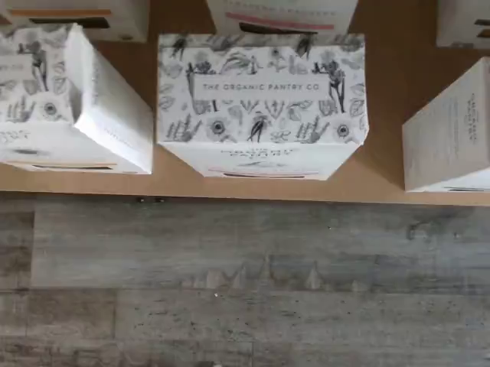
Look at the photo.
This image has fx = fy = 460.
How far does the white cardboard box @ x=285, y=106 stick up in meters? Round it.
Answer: 0.19 m.
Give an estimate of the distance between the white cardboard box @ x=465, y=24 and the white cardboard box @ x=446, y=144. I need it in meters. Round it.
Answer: 0.14 m.
